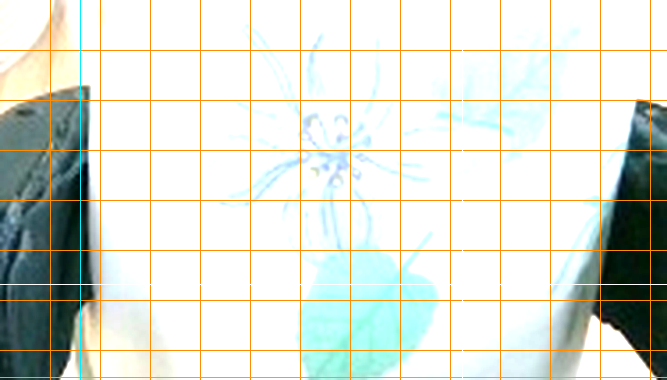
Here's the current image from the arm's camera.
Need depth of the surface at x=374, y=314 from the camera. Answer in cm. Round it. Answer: 7 centimetres
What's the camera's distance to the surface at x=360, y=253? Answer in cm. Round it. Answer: 6 centimetres
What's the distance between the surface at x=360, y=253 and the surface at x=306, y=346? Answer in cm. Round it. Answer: 1 centimetre
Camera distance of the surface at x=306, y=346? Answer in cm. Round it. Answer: 7 centimetres
